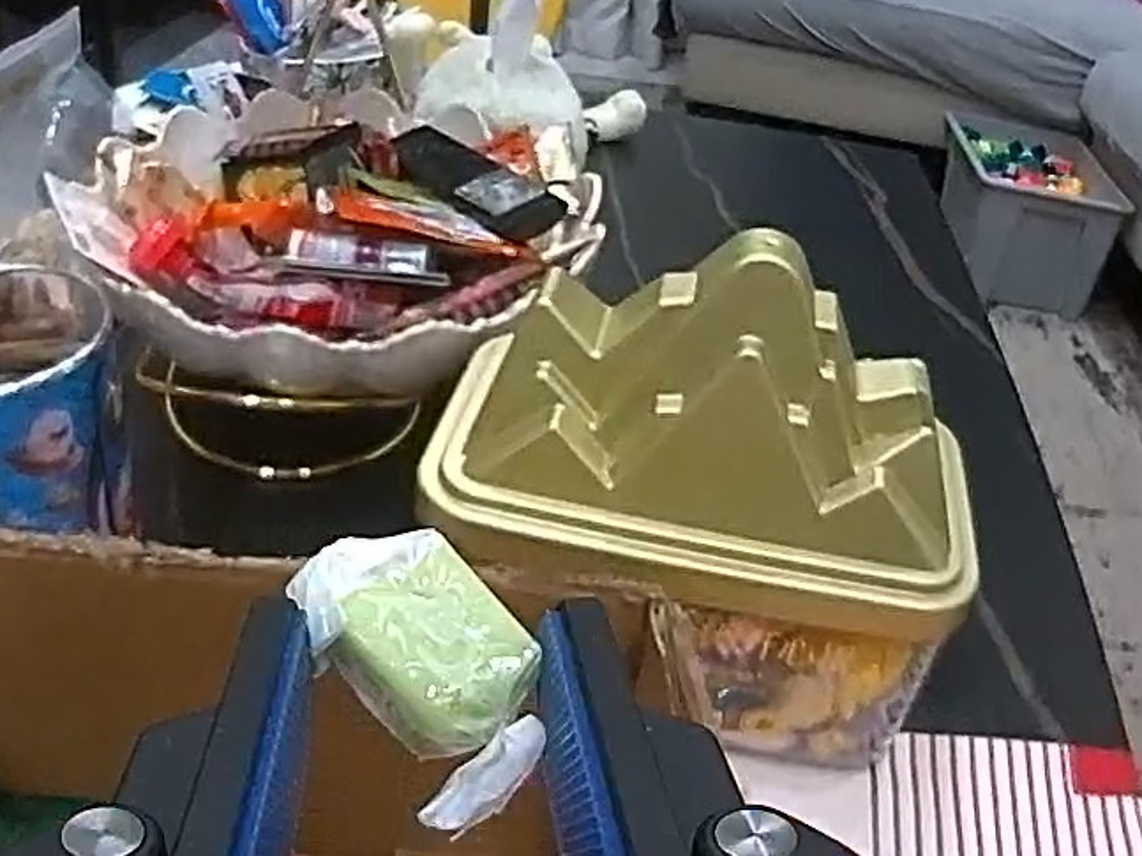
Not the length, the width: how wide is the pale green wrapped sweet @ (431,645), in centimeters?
1.9 cm

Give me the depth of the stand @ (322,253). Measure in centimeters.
49.8 cm

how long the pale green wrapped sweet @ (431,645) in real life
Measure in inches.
1.2 in

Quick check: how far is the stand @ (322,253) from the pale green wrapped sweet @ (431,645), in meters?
0.391 m

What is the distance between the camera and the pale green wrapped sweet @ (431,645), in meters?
0.117 m

